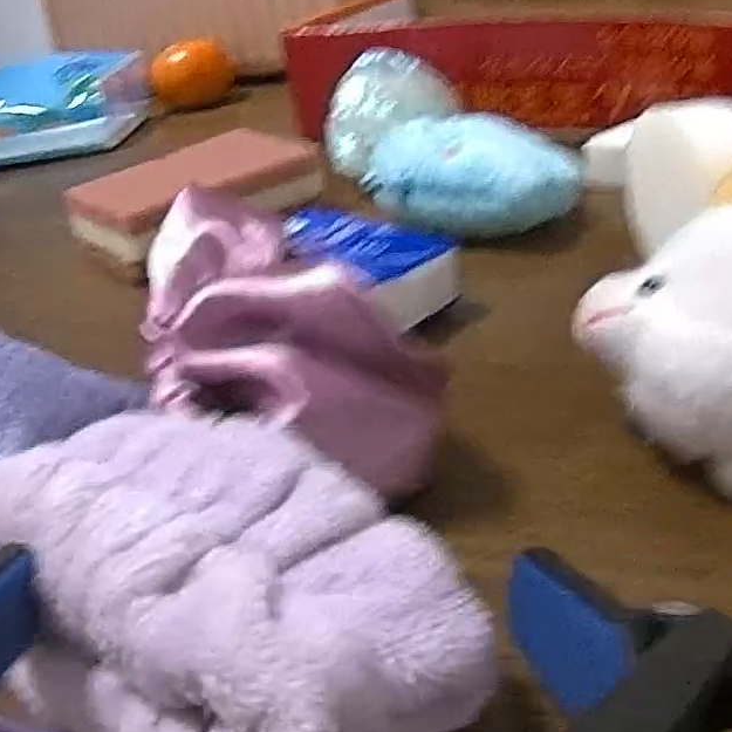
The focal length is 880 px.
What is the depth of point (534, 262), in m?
0.32
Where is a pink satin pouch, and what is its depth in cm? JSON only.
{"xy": [248, 330], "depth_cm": 19.5}
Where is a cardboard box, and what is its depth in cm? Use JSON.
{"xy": [560, 56], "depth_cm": 41.4}
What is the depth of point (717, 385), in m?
0.17
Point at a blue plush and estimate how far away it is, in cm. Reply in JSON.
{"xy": [469, 178], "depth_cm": 32.5}
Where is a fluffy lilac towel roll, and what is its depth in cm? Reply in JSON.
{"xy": [248, 633], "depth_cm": 11.3}
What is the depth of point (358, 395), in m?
0.19
